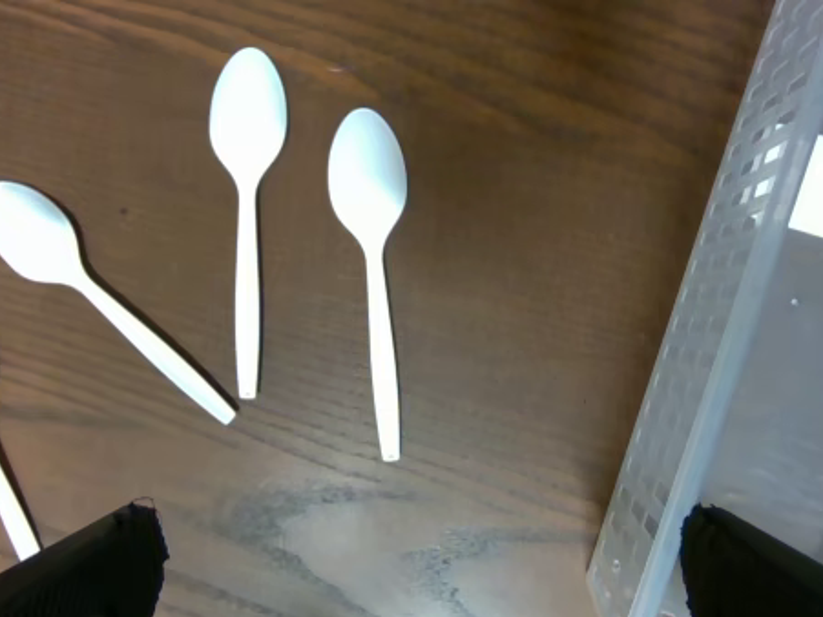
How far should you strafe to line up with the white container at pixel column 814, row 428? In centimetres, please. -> 19.0 cm to the right
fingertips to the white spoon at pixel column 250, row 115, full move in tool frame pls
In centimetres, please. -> 7.8 cm to the left, then 4.0 cm up, then 22.6 cm forward
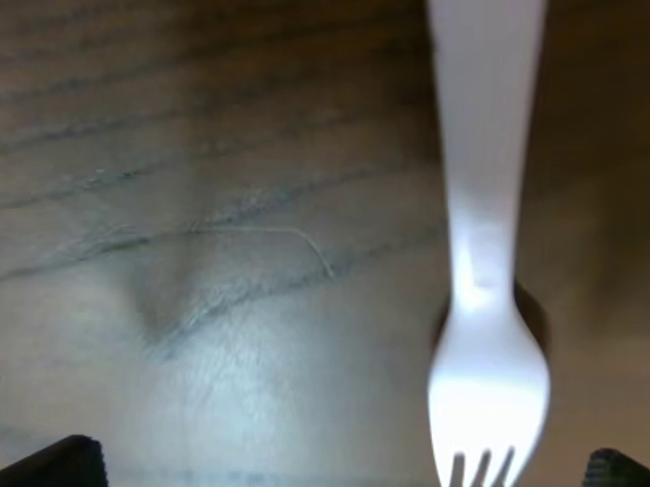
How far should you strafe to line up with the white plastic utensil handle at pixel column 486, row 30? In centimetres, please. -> 2.5 cm to the right
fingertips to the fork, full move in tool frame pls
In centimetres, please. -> 3.3 cm to the right, then 0.7 cm up, then 2.4 cm forward
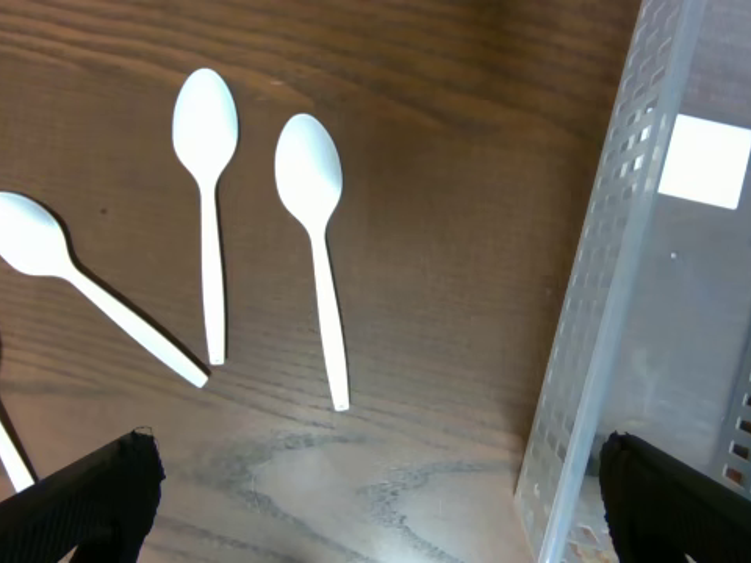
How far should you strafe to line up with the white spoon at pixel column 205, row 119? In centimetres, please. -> 9.6 cm to the left
